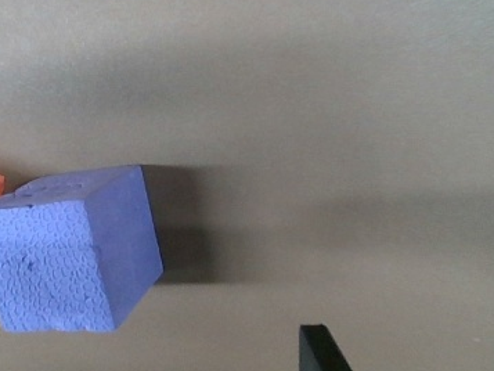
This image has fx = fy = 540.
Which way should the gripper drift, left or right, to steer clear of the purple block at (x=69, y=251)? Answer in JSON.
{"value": "right"}

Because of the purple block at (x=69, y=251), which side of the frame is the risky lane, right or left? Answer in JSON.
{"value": "left"}

